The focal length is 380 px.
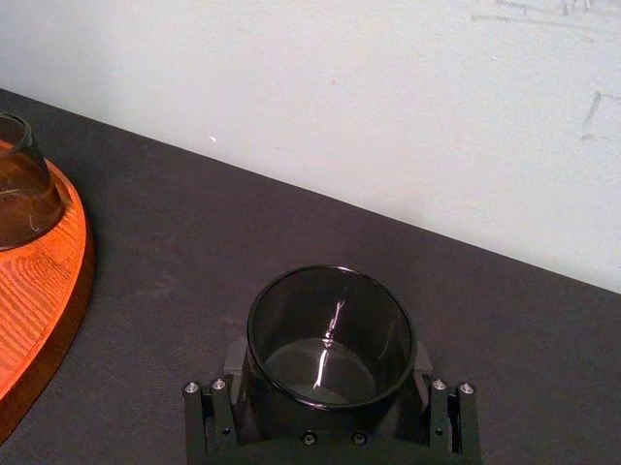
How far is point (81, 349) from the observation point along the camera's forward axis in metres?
0.197

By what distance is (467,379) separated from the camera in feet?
0.672

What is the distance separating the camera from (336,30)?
0.240 m

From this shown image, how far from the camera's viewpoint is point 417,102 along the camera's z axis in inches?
9.69

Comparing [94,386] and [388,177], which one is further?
[388,177]

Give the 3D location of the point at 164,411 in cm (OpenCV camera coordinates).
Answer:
(-6.9, 8.1, 17.7)

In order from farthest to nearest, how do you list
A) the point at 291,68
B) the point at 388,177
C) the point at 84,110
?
the point at 84,110 → the point at 388,177 → the point at 291,68

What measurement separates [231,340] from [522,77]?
0.724ft

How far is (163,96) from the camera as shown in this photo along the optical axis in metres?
0.326

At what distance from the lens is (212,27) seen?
0.271 metres

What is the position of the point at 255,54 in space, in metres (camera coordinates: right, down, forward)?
(-0.041, -0.131, 0.271)

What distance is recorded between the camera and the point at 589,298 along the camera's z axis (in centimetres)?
25.9

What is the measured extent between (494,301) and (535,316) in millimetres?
26

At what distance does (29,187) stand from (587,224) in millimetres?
354

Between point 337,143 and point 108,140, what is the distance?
0.721 ft

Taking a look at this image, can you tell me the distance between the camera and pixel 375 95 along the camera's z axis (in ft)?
0.834

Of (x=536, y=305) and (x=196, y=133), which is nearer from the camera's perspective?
(x=536, y=305)
